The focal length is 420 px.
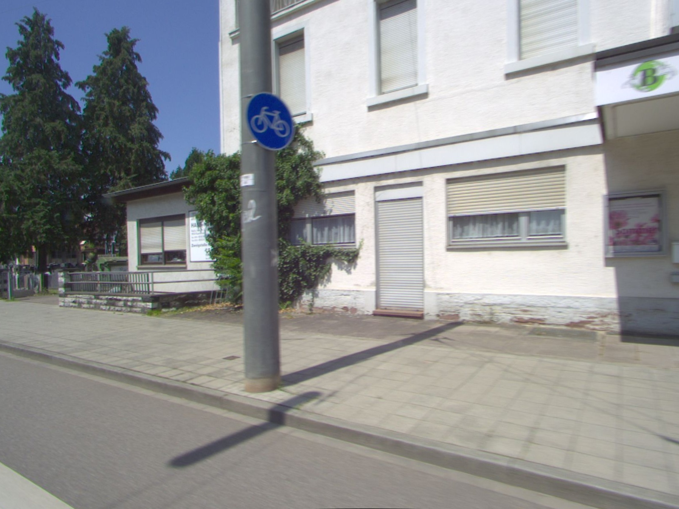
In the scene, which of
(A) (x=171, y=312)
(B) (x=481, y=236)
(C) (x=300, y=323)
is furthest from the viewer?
(A) (x=171, y=312)

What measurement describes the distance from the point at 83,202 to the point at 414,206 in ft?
82.0

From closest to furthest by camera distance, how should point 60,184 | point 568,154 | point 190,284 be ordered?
point 568,154
point 190,284
point 60,184

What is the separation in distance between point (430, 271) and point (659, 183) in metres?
4.07

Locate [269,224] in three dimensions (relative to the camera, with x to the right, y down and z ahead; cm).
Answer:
(-76, -31, 459)

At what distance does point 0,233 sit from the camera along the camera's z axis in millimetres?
23559

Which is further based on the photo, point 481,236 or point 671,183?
point 481,236

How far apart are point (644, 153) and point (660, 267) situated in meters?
1.74

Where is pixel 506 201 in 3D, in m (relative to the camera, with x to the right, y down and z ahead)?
(3.11, -0.95, 7.60)

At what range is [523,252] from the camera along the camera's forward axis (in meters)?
7.37

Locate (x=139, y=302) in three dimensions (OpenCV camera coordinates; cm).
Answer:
(-513, 120, 1107)

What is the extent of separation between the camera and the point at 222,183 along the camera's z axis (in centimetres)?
1082

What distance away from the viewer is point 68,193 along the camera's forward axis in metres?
26.3

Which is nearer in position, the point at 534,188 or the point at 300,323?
the point at 534,188

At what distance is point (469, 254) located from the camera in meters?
7.96

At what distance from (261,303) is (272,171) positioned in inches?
54.1

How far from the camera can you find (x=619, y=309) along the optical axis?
21.3 ft

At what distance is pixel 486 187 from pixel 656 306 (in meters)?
3.35

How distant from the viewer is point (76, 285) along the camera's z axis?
1362cm

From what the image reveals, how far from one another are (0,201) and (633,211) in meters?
28.7

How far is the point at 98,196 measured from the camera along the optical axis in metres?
28.4

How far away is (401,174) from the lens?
877 cm

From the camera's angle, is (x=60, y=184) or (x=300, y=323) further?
(x=60, y=184)
